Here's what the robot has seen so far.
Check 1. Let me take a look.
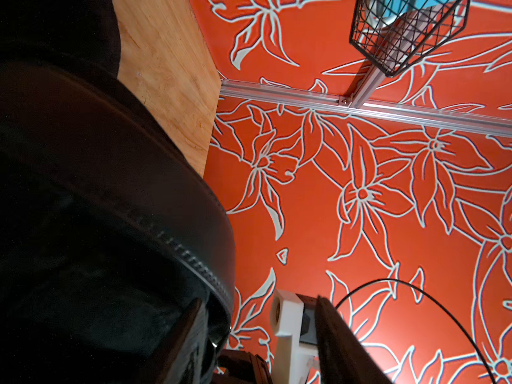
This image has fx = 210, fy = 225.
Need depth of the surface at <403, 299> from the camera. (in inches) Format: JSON {"answer_in": 23.4}
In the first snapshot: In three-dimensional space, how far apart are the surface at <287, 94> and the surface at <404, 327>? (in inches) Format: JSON {"answer_in": 27.5}
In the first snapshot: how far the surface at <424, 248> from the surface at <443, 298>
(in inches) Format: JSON {"answer_in": 5.1}
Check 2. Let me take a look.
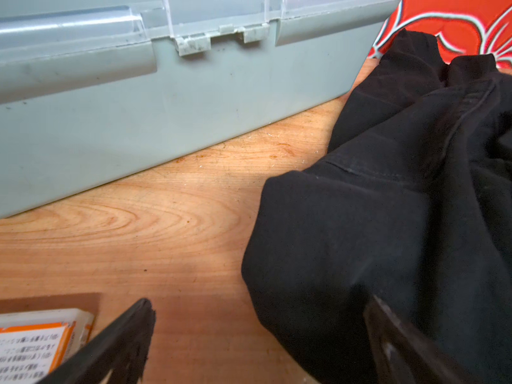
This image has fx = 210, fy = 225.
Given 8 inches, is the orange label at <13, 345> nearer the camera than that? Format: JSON {"answer": true}
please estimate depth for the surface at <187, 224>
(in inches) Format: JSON {"answer_in": 6.8}
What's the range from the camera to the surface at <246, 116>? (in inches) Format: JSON {"answer_in": 8.4}
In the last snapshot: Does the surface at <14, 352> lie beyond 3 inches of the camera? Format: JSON {"answer": true}
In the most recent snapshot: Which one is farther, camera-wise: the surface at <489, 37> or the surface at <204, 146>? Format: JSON {"answer": "surface at <489, 37>"}
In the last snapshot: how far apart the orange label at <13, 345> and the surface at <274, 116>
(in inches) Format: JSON {"answer_in": 9.7}
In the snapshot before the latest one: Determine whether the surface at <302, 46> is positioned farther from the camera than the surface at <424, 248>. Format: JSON {"answer": false}
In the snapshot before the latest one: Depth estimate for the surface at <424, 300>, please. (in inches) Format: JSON {"answer_in": 23.3}
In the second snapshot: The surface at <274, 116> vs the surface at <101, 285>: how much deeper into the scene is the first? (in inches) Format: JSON {"answer_in": 3.7}
